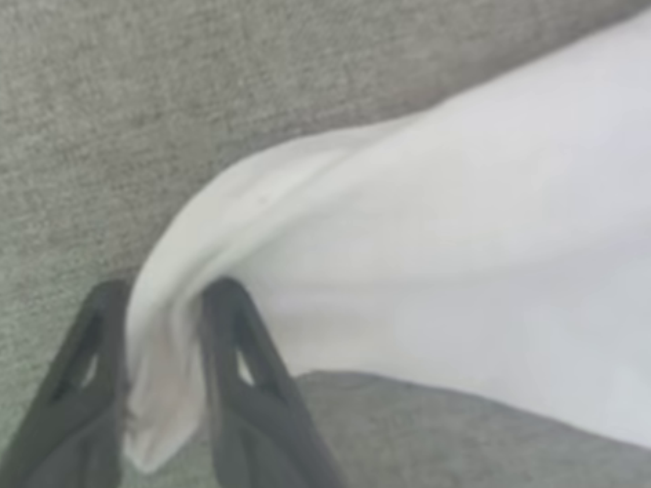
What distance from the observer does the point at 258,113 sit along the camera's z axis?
0.107 metres

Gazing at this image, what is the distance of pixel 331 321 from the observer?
10.6cm

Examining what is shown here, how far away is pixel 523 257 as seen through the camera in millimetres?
108

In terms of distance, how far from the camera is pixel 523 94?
0.346 ft

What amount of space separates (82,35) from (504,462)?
97 millimetres

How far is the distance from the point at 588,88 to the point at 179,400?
75 millimetres

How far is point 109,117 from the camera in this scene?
10.3 centimetres

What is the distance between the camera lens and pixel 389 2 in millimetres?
110

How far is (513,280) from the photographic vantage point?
0.359 ft

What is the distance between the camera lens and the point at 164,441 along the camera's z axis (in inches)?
4.08

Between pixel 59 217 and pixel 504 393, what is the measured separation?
0.251ft

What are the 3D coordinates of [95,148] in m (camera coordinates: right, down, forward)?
(-0.036, -0.015, 0.103)

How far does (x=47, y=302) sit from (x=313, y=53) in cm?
5.8

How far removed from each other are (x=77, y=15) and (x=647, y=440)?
4.52 inches

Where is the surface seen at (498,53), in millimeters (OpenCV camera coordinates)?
(26, -30, 113)

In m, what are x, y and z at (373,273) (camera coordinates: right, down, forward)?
(0.007, 0.005, 0.105)

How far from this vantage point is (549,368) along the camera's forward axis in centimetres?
11.6

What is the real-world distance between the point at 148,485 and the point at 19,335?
3.2cm
